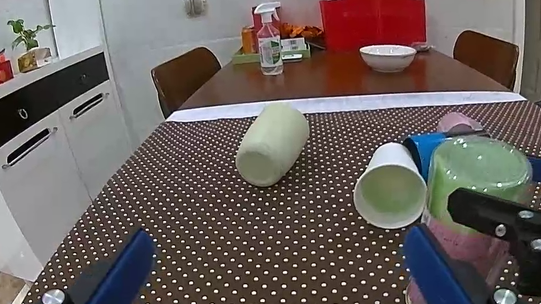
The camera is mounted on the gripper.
To find the white paper cup at (391, 193) in the image after spotting the pale green cup at (274, 145), should I look right or left?

right

If this picture were rotated 90 degrees counterclockwise, which of the white paper cup at (391, 193) or the pale green cup at (274, 145) would be further left?

the pale green cup

Which way, right or left, would the pale green cup at (274, 145) travel in the picture if someone kicked it straight away from the white paper cup at (391, 193)?

left

A person stands in front of the camera, facing it. Which of their hands, left or right, is farther from the cabinet at (40, 128)?

left

Measuring sideways from the bowl at (388, 57), which edge of the frame, left or right, could a ruler reach only in the longest distance?

left

Would turning the camera right reduce the error in centring the cabinet at (40, 128)?

no

